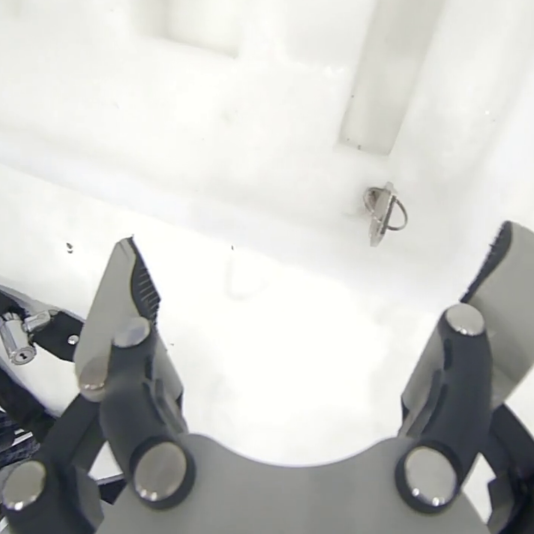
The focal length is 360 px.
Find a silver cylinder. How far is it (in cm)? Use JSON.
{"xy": [17, 337], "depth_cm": 27.2}
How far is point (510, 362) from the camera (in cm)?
7.6
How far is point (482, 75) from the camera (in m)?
0.125
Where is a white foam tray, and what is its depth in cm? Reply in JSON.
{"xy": [67, 92], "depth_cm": 16.7}
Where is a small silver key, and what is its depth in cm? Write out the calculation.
Location: (385, 208)
Edge pixels: (369, 216), (406, 211)
Apparent size = sqrt((406 - 369)^2 + (216 - 211)^2) = 37 px
Actual size: about 1.6 cm
Distance from the camera = focal length * actual size / apparent size = 360 * 1.6 / 37 = 15.6 cm
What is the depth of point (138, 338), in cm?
8.5
